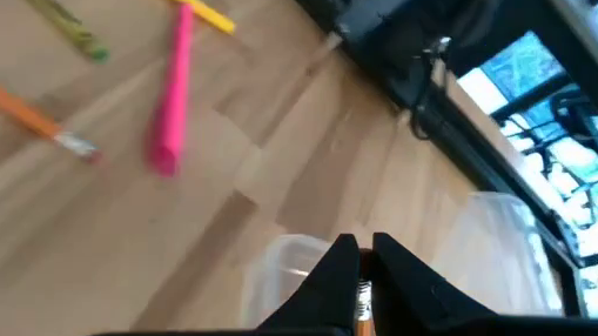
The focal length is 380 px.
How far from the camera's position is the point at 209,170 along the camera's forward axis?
235 mm

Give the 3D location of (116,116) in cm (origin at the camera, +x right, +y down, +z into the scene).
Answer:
(-9.9, -2.8, 21.6)

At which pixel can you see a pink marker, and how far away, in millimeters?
[168, 94], 238 millimeters

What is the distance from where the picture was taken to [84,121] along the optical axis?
20.4 centimetres

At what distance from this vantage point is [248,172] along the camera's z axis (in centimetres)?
25.2

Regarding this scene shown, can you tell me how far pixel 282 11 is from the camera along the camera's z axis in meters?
0.358

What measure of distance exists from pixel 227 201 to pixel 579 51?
69.3cm

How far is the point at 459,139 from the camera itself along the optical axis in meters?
0.438

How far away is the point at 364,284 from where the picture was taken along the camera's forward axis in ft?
0.293

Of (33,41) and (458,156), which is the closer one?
(33,41)

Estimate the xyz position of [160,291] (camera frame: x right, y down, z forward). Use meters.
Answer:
(-0.067, 0.060, 0.188)

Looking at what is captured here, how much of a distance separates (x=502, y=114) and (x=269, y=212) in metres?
2.576

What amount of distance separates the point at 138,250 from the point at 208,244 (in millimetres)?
37

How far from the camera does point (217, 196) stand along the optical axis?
0.231 m

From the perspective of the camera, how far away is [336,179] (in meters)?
0.300

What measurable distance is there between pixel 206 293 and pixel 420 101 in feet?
0.937

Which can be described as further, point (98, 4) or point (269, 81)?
point (269, 81)

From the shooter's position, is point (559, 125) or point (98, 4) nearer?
point (98, 4)
